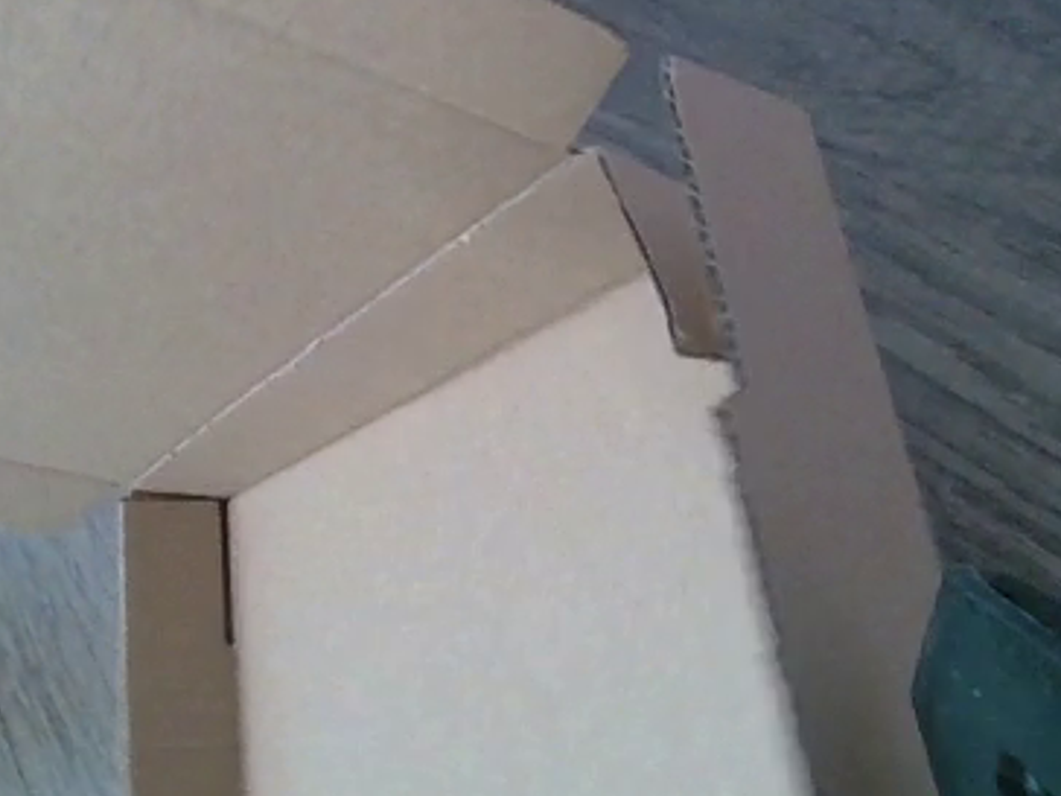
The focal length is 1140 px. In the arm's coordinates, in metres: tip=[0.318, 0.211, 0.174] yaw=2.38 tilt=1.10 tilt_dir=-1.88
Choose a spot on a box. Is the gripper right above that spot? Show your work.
Box: pixel (36, 164)
Spot straight below the gripper: (994, 746)
Gap right in the image: about -0.082 m
Gap up in the image: about 0.082 m
Image right, in the arm's axes = (cos(yaw), sin(yaw)) = (cos(2.38), sin(2.38)) = (-0.724, 0.690)
Image up, in the arm's axes = (-sin(yaw), cos(yaw)) = (-0.690, -0.724)
Move = gap right * image right + gap up * image up = -0.082 * (-0.724, 0.690) + 0.082 * (-0.690, -0.724) = (0.003, -0.116) m
Target = tip + move = (0.318, 0.211) + (0.003, -0.116) = (0.321, 0.095) m
Length of the move = sqrt(0.003^2 + (-0.116)^2) = 0.116 m
Lined up (within 0.02 m)? 0.116 >= 0.02, so no
